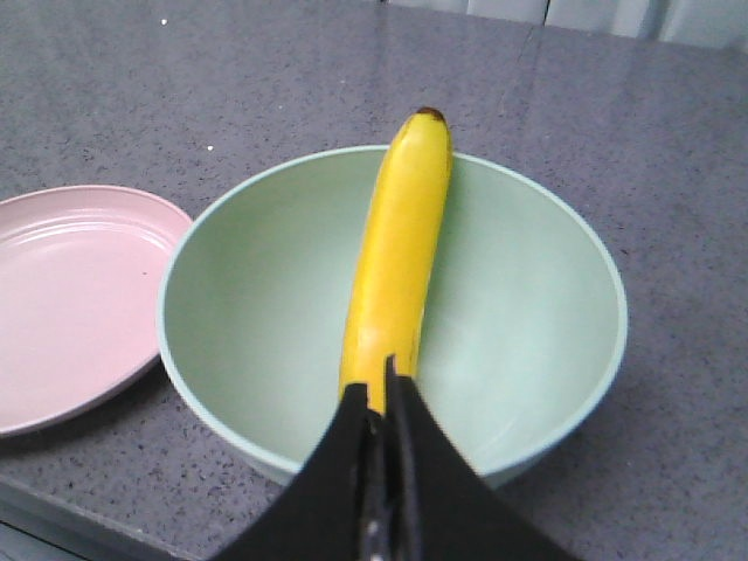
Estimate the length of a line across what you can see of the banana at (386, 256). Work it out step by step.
Actual size ≈ 3.7 cm
Edges: (360, 252), (432, 265)
Size in the image = sqrt((432 - 360)^2 + (265 - 252)^2) = 73 px
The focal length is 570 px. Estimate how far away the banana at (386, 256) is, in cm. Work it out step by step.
Distance from the camera = focal length * actual size / size in the image = 570 * 3.7 / 73 = 28.9 cm
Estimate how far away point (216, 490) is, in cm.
28.6
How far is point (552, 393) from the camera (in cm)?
26.2
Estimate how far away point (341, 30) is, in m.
0.644
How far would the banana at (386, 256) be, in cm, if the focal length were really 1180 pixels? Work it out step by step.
Distance from the camera = focal length * actual size / size in the image = 1180 * 3.7 / 73 = 59.8 cm
